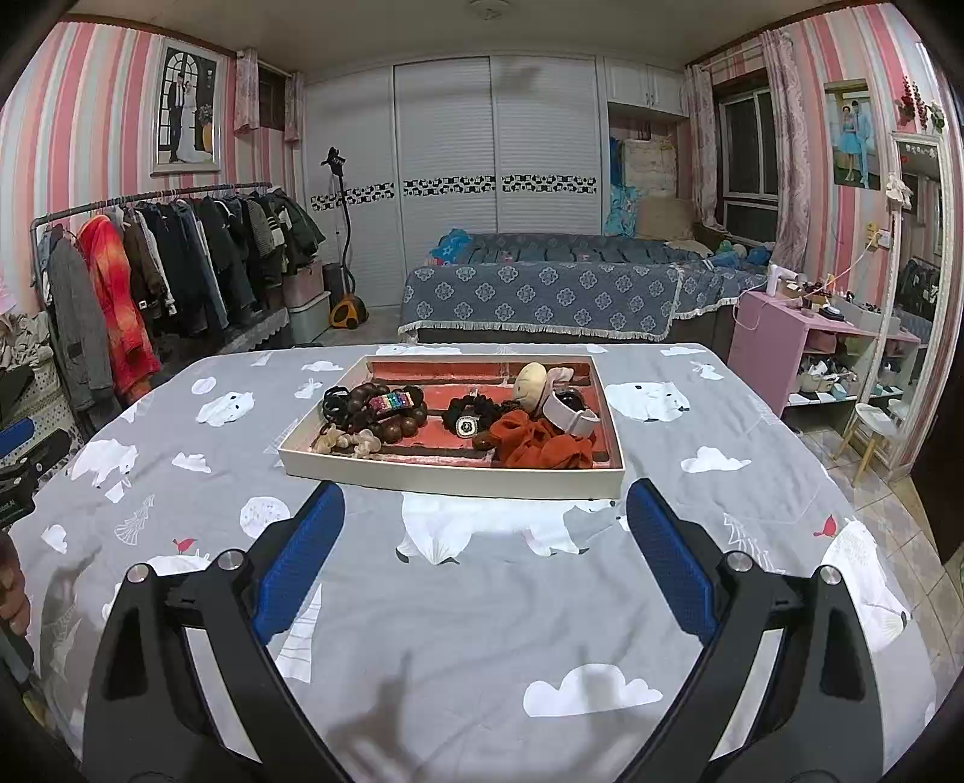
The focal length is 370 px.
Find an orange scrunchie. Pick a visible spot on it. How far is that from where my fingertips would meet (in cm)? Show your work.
Where the fingertips would meet: at (484, 485), depth ≈ 12.9 cm
Orange scrunchie: at (527, 444), depth ≈ 34.1 cm
Ahead = object depth − fingertip depth = 34.1 − 12.9 = 21.2 cm
Right of the fingertips ≈ 4.2 cm
Down from the fingertips ≈ 2.0 cm
Distance = √(ahead² + right² + down²) = √(21.2² + 4.2² + 2.0²) = 21.7 cm
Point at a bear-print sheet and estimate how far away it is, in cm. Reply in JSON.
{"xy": [463, 640], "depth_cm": 19.1}
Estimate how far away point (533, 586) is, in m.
0.227
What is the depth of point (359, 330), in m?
3.088
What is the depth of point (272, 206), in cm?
200.8
